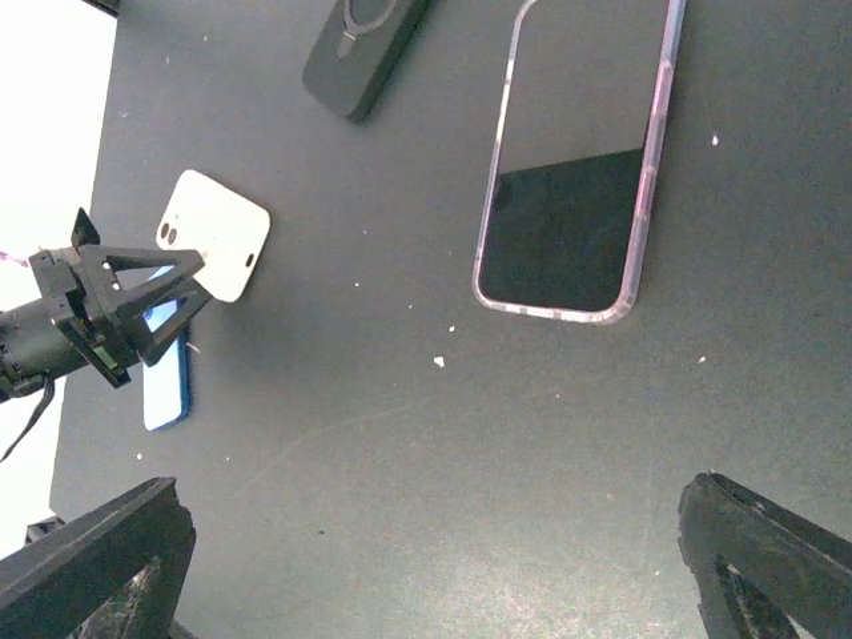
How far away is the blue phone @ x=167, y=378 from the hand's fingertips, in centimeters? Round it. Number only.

42

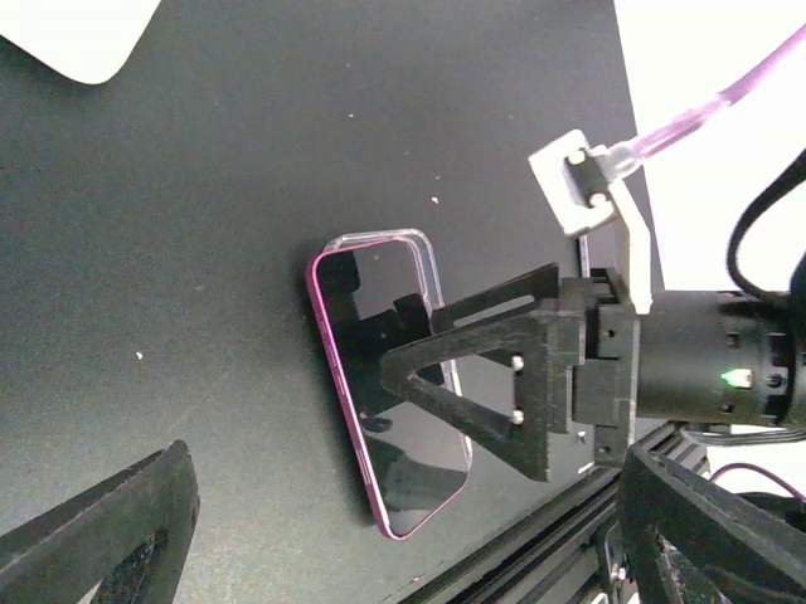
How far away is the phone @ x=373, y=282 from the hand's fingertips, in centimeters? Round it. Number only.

17

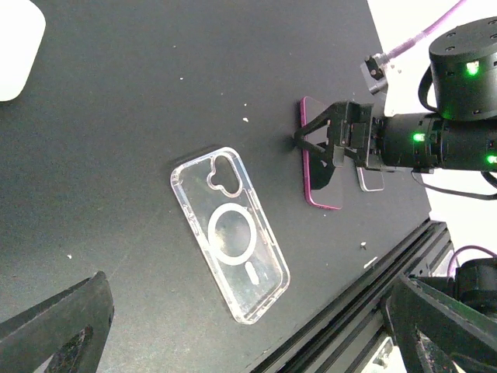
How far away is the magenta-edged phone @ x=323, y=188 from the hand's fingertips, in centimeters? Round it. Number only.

31

